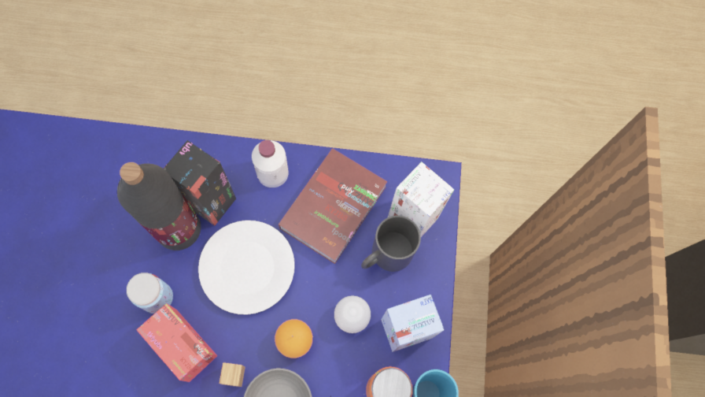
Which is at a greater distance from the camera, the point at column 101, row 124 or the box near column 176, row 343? point at column 101, row 124
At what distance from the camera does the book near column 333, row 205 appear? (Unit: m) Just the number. 1.22
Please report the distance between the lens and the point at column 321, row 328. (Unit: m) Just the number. 1.17
